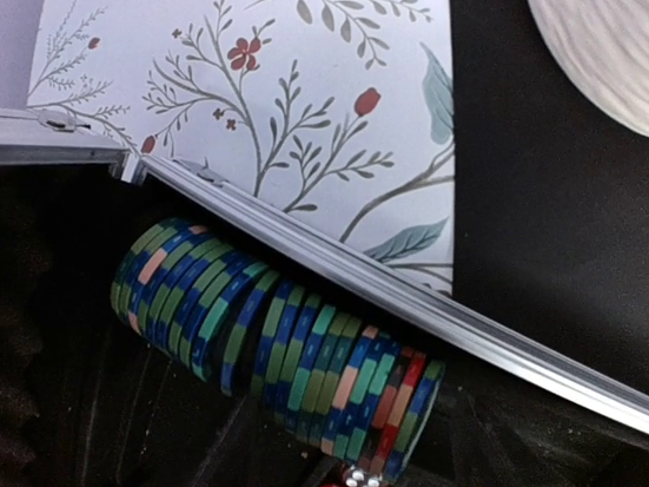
[request] The red die seen at column 350, row 484 is how far from the camera (inches)? Just the number.
[reply] 4.4
[request] Estimate the sideways and vertical offset of the red die seen at column 350, row 484 from the gripper's line of sight. [inches]
[reply] 0.1 to the left, 1.7 down
